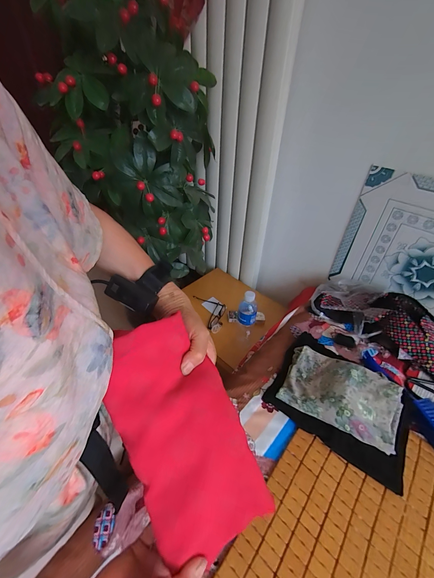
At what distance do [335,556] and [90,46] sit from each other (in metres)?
1.235

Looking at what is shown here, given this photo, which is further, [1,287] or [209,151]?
[209,151]

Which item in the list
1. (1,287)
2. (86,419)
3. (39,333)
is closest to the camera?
(1,287)

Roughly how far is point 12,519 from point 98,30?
93.3 cm

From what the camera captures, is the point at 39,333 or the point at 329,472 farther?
the point at 329,472

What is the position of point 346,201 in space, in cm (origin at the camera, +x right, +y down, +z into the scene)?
(42.9, -29.5, 82.2)

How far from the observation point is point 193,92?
678mm

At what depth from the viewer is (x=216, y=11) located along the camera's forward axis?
71.9 cm

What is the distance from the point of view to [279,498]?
48.8cm

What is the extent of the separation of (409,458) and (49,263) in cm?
74.2

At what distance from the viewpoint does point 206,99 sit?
81.3 cm

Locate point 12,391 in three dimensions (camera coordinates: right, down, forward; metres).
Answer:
(-0.144, 0.071, 0.181)

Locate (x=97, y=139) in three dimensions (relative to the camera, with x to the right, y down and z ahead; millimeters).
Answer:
(-395, -498, 796)

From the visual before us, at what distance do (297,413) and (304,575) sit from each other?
0.780 feet

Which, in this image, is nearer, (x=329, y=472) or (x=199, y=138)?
(x=329, y=472)

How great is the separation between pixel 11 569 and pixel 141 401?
214 millimetres

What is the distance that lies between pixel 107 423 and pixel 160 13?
3.301 feet

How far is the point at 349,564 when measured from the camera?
1.446ft

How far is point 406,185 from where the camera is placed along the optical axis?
0.654 metres

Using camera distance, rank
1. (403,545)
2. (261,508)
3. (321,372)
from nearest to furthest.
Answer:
(261,508) → (403,545) → (321,372)

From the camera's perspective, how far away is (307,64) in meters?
0.615

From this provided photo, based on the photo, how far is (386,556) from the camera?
454 mm

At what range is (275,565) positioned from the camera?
430 millimetres
